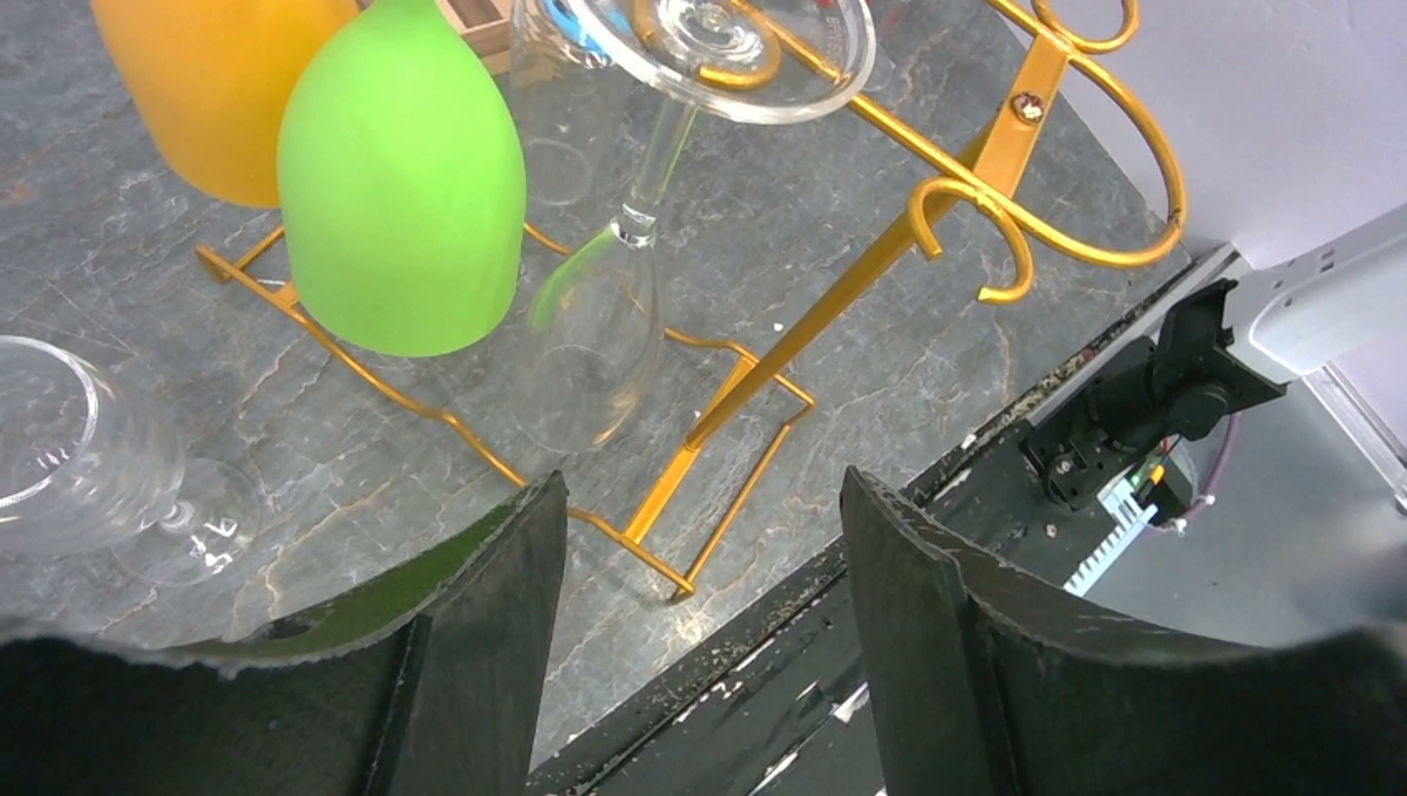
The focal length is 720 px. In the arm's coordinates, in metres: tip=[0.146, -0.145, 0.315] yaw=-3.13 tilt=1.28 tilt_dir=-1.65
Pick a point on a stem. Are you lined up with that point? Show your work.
Stem: pixel (637, 216)
Where the gripper would land if it went straight down: (554, 620)
Error right in the picture: about -0.008 m, after correcting for the viewing angle (in raw pixels, the point is right of the landing spot)
Error up in the picture: about 0.098 m
Picture right, in the arm's axes = (cos(yaw), sin(yaw)) = (cos(-3.13), sin(-3.13)) = (-1.000, -0.012)
Picture up, in the arm's axes = (-sin(yaw), cos(yaw)) = (0.012, -1.000)
Move = error right * picture right + error up * picture up = -0.008 * (-1.000, -0.012) + 0.098 * (0.012, -1.000) = (0.009, -0.098) m
Goal = tip + move = (0.146, -0.145) + (0.009, -0.098) = (0.155, -0.243) m
Distance to move = sqrt(0.009^2 + (-0.098)^2) = 0.098 m
Lined up (within 0.02 m)? 0.098 >= 0.02, so no
